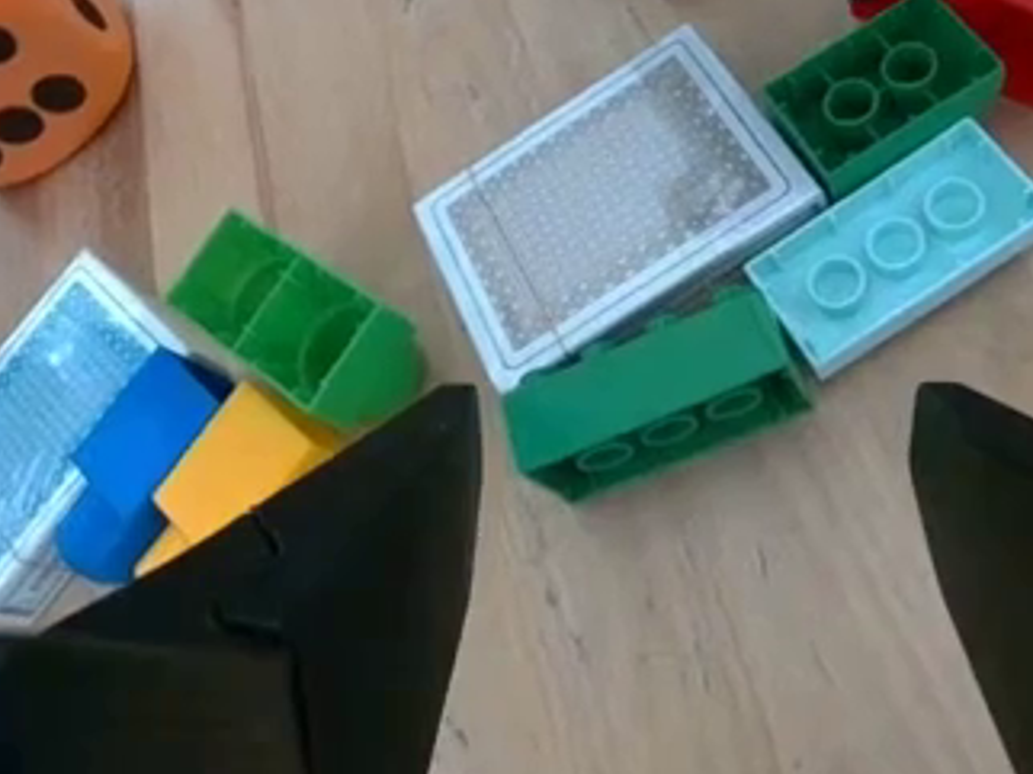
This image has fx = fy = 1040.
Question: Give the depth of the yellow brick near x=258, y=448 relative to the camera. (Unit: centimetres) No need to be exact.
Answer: Roughly 25cm.

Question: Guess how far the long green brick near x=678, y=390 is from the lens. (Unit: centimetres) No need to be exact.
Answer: Roughly 22cm.

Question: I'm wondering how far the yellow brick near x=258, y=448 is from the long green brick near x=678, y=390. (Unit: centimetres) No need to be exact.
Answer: Roughly 11cm.

